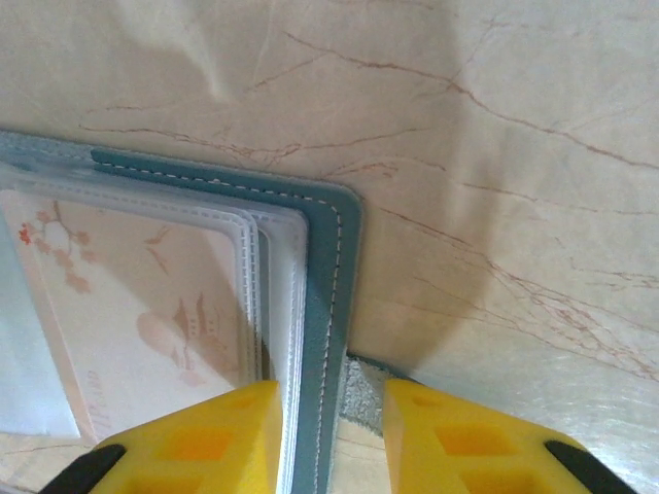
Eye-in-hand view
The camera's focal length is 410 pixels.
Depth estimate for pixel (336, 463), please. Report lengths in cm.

11.6 cm

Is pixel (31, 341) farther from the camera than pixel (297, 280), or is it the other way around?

Pixel (31, 341)

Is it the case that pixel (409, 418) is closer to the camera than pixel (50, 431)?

Yep

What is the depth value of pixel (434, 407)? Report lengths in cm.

7.5 cm

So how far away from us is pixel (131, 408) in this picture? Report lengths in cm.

11.5 cm

